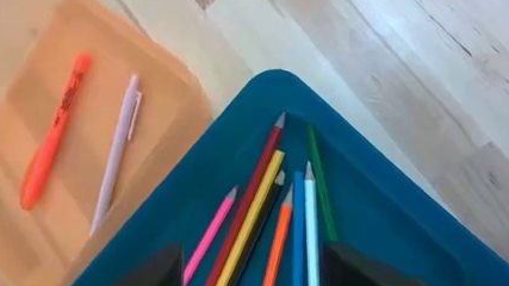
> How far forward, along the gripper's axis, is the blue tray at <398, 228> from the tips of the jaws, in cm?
13.2
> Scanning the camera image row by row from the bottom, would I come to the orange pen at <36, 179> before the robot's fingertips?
no
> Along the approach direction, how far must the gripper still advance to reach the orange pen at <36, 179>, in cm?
21.4
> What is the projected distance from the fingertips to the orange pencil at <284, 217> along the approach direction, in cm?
14.7
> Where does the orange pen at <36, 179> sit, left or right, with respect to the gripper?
left
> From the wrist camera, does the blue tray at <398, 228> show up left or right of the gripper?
right
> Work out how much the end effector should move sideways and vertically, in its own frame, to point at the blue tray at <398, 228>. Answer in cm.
11.0 right; 5.7 down
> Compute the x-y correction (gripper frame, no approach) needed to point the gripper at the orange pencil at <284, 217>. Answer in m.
0.037 right; 0.056 down
